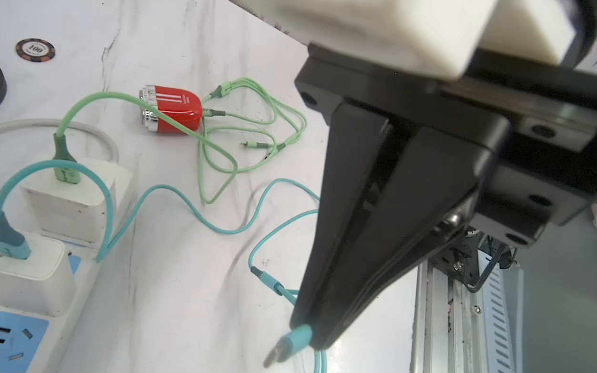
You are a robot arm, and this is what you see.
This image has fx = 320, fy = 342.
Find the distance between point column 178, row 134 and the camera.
38.6cm.
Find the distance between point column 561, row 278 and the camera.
51.6cm.
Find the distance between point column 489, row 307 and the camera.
41.9cm.
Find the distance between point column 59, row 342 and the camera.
20.0cm.
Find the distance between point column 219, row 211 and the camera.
34.4cm.
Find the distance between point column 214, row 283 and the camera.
29.3cm.
